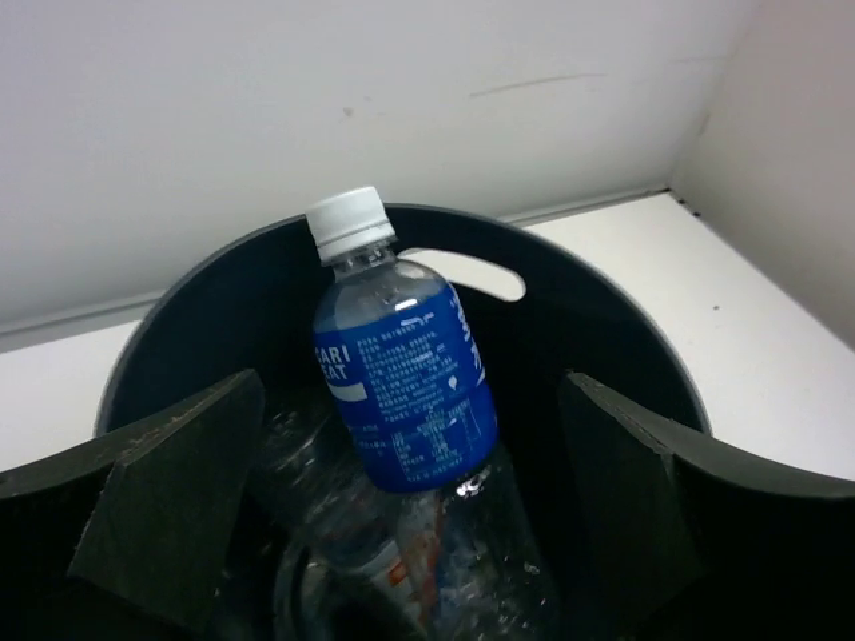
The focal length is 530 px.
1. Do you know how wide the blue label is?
Side to side, the width of the blue label is about 58 mm.
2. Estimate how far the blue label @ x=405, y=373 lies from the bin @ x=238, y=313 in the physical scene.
distance from the bin @ x=238, y=313 to the blue label @ x=405, y=373 is roughly 79 mm
